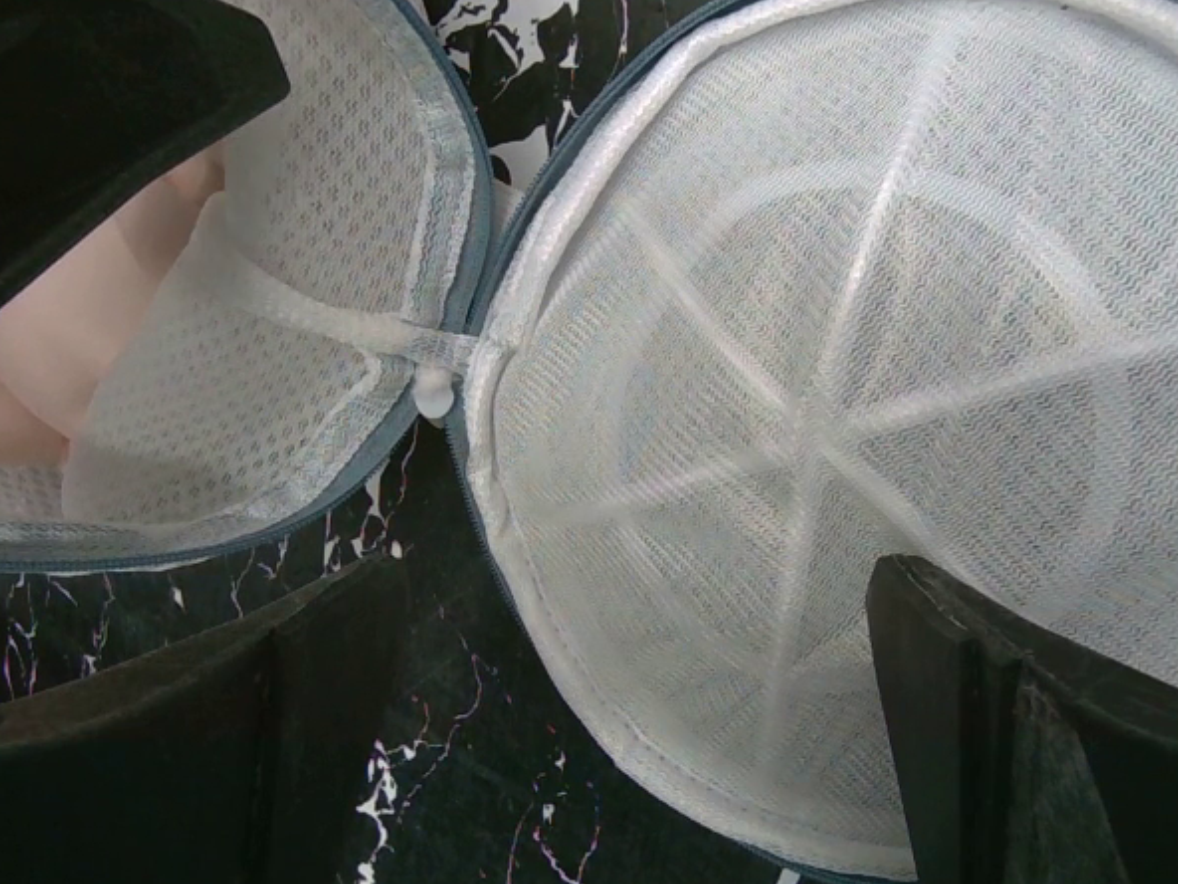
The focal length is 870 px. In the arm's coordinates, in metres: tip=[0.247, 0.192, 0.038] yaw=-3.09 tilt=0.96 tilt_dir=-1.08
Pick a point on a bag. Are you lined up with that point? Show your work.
Bag: at (944, 285)
Going straight down, the gripper lands at: (698, 556)
Error right in the image ≈ 0.047 m
Error up in the image ≈ 0.049 m
Image right, in the arm's axes = (cos(yaw), sin(yaw)) = (cos(-3.09), sin(-3.09)) = (-0.999, -0.052)
Image up, in the arm's axes = (-sin(yaw), cos(yaw)) = (0.052, -0.999)
Move = error right × image right + error up × image up = 0.047 × (-0.999, -0.052) + 0.049 × (0.052, -0.999) = (-0.044, -0.051) m
Goal = tip + move = (0.247, 0.192) + (-0.044, -0.051) = (0.203, 0.141) m
Length of the move = √((-0.044)² + (-0.051)²) = 0.067 m
Lined up (within 0.02 m)? 0.067 ≥ 0.02, so no
